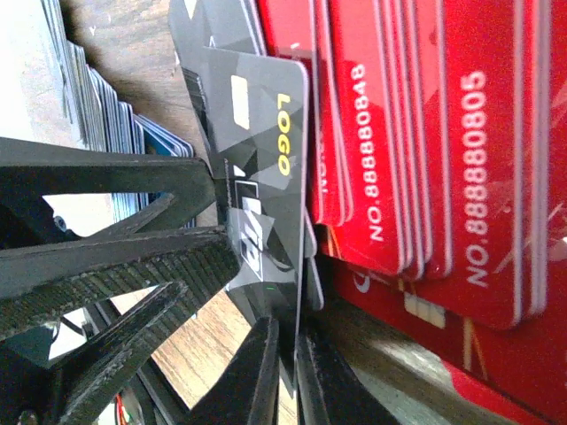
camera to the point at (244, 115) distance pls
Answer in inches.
3.1 in

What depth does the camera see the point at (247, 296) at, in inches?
4.2 in

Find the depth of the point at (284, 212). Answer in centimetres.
7.3 cm

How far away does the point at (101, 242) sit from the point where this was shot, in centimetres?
7.7 cm

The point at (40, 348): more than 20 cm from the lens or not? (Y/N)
N

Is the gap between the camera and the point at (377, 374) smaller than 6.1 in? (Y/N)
Y

